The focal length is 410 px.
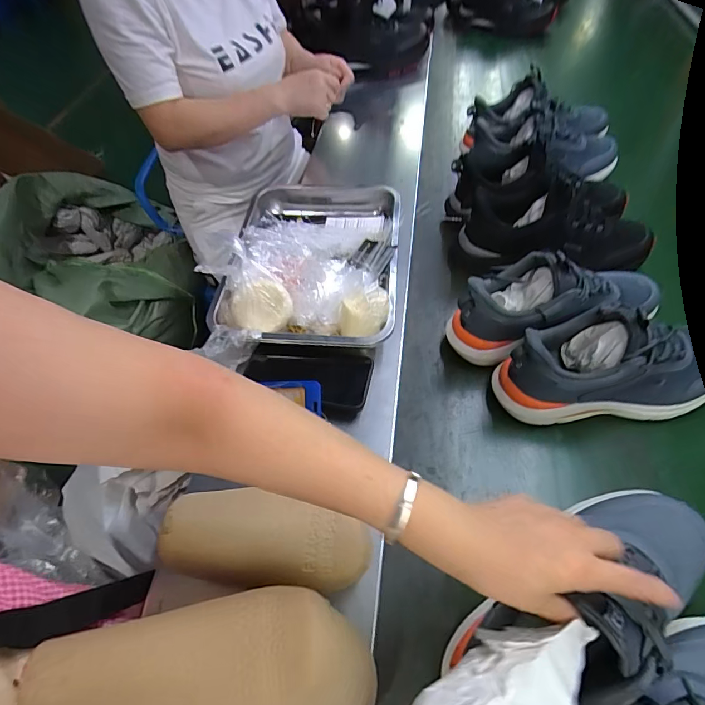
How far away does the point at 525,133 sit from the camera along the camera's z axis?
2.388ft

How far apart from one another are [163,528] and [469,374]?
41.9 centimetres

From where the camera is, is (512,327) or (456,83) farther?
(456,83)

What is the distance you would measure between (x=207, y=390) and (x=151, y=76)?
71.0 cm

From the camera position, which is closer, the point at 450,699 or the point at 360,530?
the point at 450,699

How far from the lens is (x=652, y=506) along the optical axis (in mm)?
408

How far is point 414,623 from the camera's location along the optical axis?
0.439m

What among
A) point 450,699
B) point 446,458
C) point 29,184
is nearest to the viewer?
point 450,699

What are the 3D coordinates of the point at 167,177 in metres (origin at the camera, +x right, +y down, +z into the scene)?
(-0.430, -0.405, 0.956)

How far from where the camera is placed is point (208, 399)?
25.2 cm

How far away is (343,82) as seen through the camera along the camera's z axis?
2.356 feet

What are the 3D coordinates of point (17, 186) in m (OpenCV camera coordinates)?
(-1.062, -0.527, 1.306)

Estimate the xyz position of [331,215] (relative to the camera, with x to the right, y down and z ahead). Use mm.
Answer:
(-38, -247, 742)

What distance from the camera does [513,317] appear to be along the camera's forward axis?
1.717 feet

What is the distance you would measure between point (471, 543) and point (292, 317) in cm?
38.7

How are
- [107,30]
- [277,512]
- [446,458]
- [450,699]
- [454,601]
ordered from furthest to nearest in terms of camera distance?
[107,30] > [446,458] > [454,601] > [277,512] > [450,699]

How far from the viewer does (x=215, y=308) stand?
1.958ft

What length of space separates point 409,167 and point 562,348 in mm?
730

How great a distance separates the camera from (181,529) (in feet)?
1.126

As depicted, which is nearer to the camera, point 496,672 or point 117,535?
point 496,672

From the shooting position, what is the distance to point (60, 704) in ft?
0.790

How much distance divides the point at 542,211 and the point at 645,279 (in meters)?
0.168
